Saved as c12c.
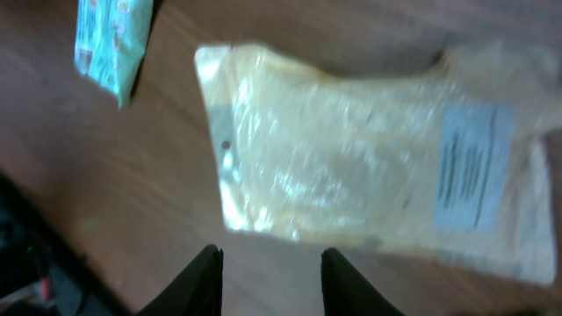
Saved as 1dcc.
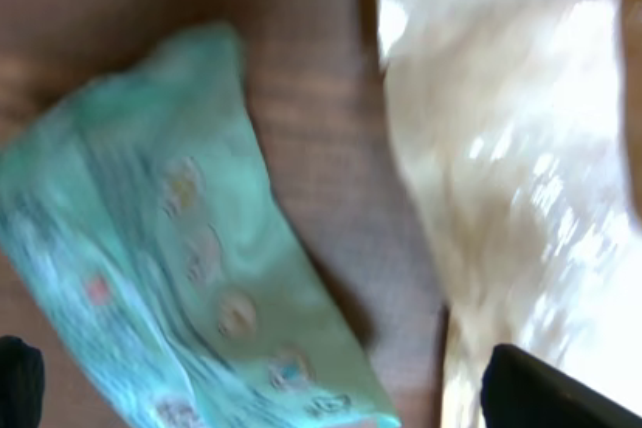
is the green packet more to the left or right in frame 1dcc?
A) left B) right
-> A
